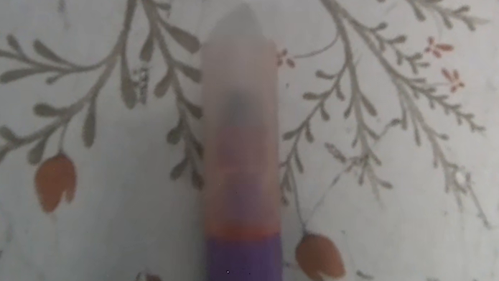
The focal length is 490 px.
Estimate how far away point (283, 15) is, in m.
0.11
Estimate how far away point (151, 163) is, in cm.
10.0
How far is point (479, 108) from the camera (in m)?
0.12
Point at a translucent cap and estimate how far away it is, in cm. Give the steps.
Pixel: (239, 129)
Edges: (239, 7), (243, 241)
Apparent size = sqrt((243 - 239)^2 + (241 - 7)^2) = 234 px
Physical size: about 4.6 cm
Distance = focal length * physical size / apparent size = 490 * 4.6 / 234 = 9.6 cm
